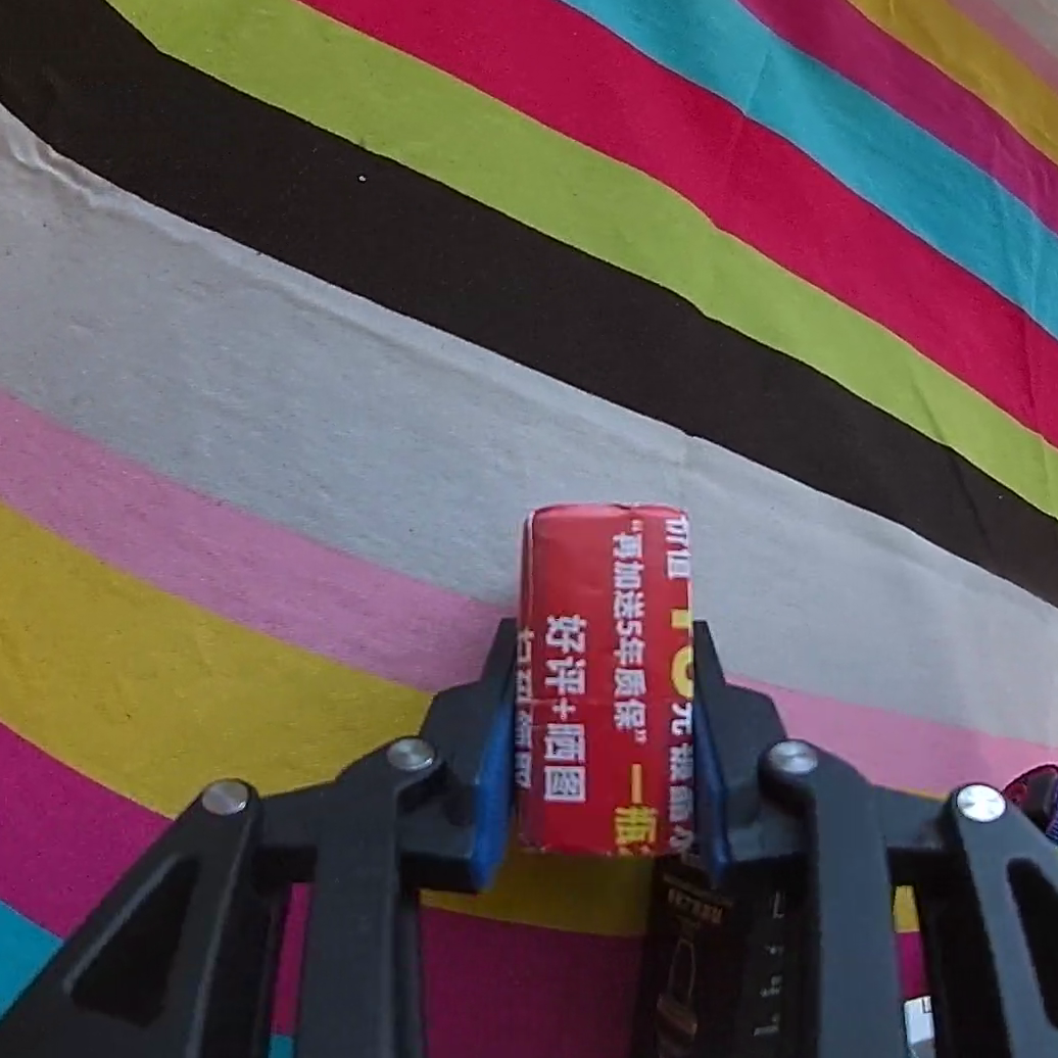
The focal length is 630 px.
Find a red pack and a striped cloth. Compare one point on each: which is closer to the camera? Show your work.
Red pack: at (605, 645), depth ~ 9.5 cm
Striped cloth: at (252, 221), depth ~ 13.1 cm
Comparison: 9.5 < 13.1
Closer to the camera: red pack
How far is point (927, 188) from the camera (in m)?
0.25
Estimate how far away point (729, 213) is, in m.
0.21
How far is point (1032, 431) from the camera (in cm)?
24.8
